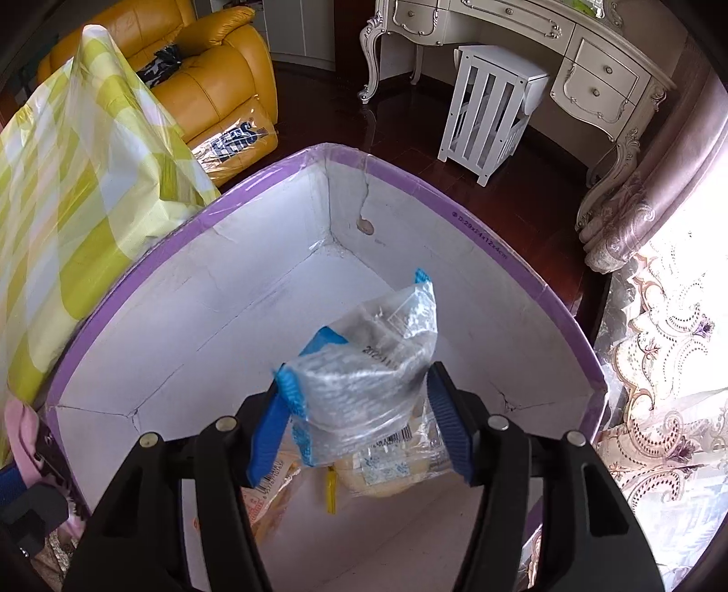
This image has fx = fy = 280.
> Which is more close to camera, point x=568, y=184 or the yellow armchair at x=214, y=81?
Going with the yellow armchair at x=214, y=81.
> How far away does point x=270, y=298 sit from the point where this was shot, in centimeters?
24.8 centimeters or so.
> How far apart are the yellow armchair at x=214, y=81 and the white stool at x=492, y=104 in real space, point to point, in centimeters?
Estimated: 88.3 centimeters.
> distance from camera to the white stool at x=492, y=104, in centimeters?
The white stool at x=492, y=104 sits about 65.7 centimeters away.
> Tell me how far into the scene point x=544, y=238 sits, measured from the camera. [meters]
Approximately 0.872 meters.
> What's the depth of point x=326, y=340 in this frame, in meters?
Roughly 0.114 meters from the viewpoint.
